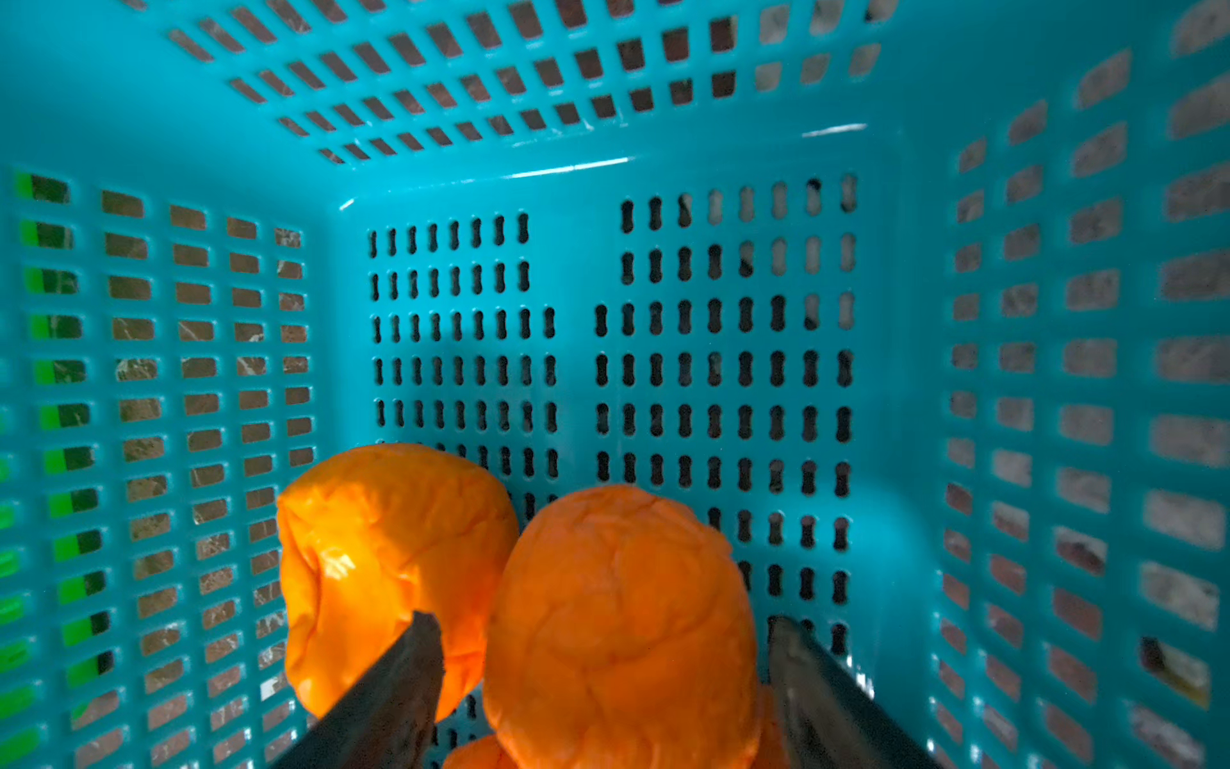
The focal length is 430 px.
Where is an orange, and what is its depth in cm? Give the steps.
Location: (621, 644)
Endpoints: (490, 627), (753, 627)
Size in pixels = 753 − 490 = 263 px
True size ≈ 5.7 cm
Distance from the camera = focal length × true size / size in pixels = 430 × 5.7 / 263 = 9.3 cm
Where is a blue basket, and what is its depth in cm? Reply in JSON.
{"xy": [801, 263], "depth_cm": 12.1}
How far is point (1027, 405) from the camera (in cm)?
9.0
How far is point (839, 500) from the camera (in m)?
0.123
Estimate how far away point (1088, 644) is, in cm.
7.6
